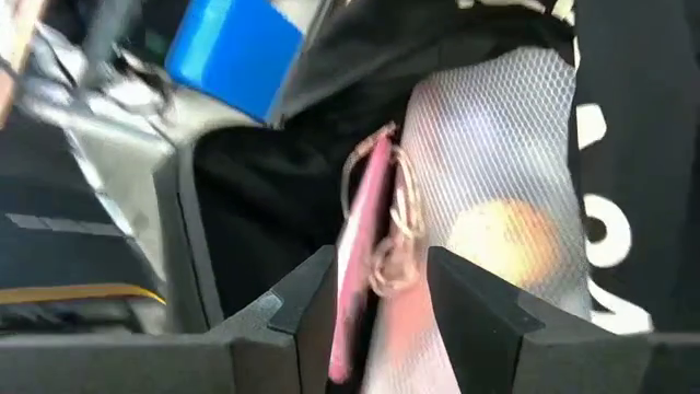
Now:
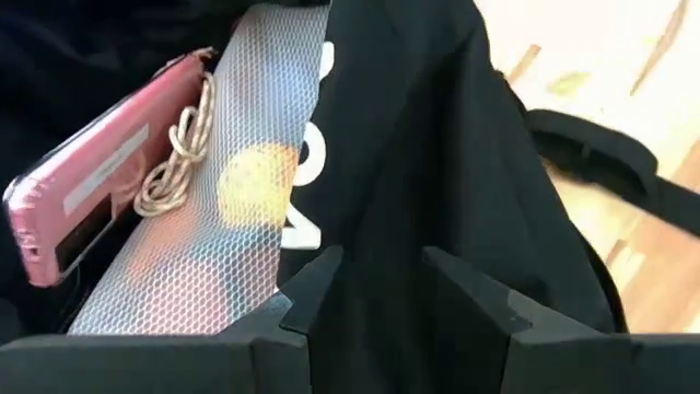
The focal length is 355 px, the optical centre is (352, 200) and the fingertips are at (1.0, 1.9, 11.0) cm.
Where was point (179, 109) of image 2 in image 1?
[387, 190]
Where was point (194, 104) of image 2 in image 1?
[396, 181]
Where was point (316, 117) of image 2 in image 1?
[603, 186]
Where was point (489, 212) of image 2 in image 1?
out of view
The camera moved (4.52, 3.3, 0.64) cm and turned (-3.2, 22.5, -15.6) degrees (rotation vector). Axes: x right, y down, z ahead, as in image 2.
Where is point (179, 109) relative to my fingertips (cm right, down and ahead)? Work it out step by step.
Same point in image 1: (387, 190)
Lens distortion: small
With the camera's turn undone = (387, 190) rotated by (3.2, -22.5, 15.6) degrees = (250, 160)
Shift in x = 250 - 179 = 71 px
Pixels from centre = 250 - 352 = -102 px
Depth = (focal length * move right - pixels from centre * move ahead) / shift = (355 * 4.52 - (-102) * 0.64) / 71 = (1604.6 - (-65.28)) / 71 = 1669.88 / 71 = 23.5 cm
Right of the camera = (x - centre x) * depth / focal length = (179 - 352) * 23.5 / 355 = -11.5 cm
Down from the camera = (y - centre y) * depth / focal length = (109 - 200) * 23.5 / 355 = -6.0 cm
Offset = (right, down, depth) - fingertips = (-11.5, -6.0, 23.5) - (1.0, 1.9, 11.0) = (-12.5, -7.9, 12.5) cm
If I closed now, would that point be between the fingertips? no
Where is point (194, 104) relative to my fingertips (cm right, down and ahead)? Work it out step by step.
Same point in image 1: (396, 181)
Lens distortion: small
With the camera's turn undone = (396, 181) rotated by (3.2, -22.5, 15.6) degrees = (262, 154)
Shift in x = 262 - 194 = 68 px
Pixels from centre = 262 - 352 = -90 px
Depth = (focal length * move right - pixels from centre * move ahead) / shift = (355 * 4.52 - (-90) * 0.64) / 68 = (1604.6 - (-57.6)) / 68 = 1662.2 / 68 = 24.4 cm
Right of the camera = (x - centre x) * depth / focal length = (194 - 352) * 24.4 / 355 = -10.9 cm
Down from the camera = (y - centre y) * depth / focal length = (104 - 200) * 24.4 / 355 = -6.6 cm
Offset = (right, down, depth) - fingertips = (-10.9, -6.6, 24.4) - (1.0, 1.9, 11.0) = (-11.9, -8.5, 13.4) cm
If I closed now, would that point be between the fingertips? no
